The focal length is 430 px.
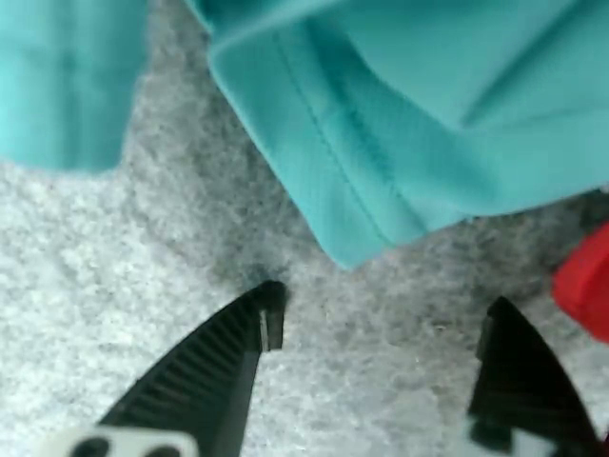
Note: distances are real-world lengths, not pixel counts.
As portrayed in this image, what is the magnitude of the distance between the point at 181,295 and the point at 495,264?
78mm

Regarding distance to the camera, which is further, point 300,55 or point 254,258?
point 254,258

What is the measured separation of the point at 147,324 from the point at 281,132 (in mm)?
66

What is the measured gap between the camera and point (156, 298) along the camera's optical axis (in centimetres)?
10.9

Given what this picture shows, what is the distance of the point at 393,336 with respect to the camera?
122 millimetres

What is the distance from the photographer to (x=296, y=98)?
0.255 ft

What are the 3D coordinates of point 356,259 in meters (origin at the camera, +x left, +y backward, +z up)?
(-0.012, -0.093, -0.007)

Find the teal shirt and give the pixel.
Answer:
(399, 124)

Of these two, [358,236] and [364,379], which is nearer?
[358,236]

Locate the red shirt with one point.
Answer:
(585, 286)

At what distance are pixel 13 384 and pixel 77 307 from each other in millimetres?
44

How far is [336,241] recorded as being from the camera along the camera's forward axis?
91 mm

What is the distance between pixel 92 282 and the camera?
0.343 feet

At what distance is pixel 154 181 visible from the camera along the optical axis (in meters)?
0.089

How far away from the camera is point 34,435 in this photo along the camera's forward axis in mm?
148

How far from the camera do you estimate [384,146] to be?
3.24 inches

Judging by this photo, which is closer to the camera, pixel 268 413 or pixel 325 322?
pixel 325 322

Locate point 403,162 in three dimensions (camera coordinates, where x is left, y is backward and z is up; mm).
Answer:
(-19, -83, 13)

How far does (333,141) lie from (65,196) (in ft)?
0.182
